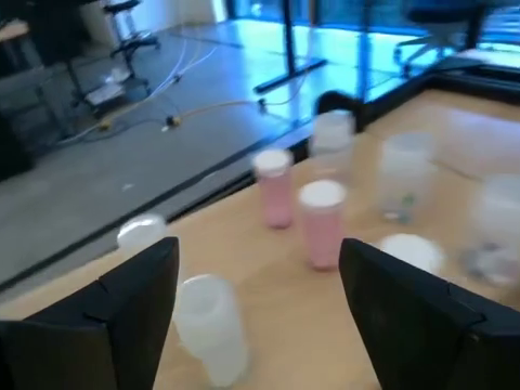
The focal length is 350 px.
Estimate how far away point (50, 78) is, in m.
2.793
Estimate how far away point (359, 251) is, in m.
0.094
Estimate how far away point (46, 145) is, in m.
2.689
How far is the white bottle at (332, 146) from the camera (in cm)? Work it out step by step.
Physical size ≈ 3.5 cm
Endpoints: (309, 144), (352, 148)
Apparent size = √((352 - 309)² + (148 - 144)²) = 43 px
Depth = focal length × physical size / apparent size = 350 × 3.5 / 43 = 28.5 cm
